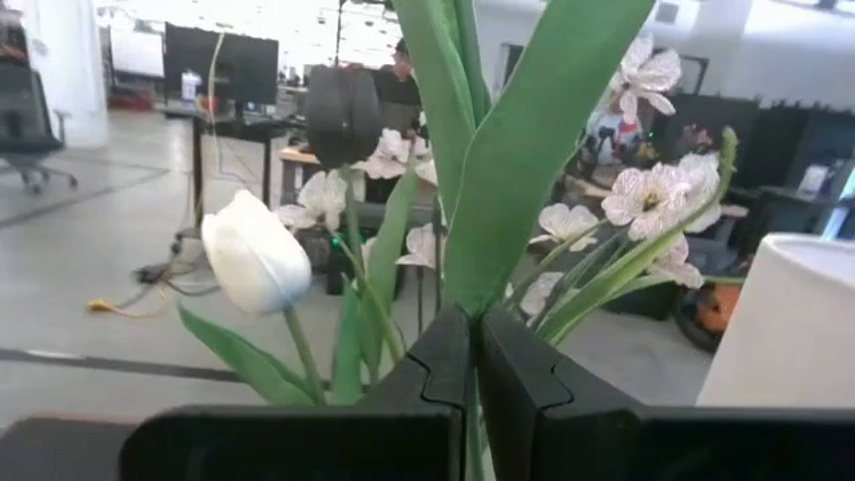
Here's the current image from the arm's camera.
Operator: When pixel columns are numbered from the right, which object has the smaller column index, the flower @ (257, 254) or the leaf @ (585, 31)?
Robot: the leaf
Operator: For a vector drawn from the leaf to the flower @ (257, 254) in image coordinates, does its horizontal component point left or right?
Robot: left
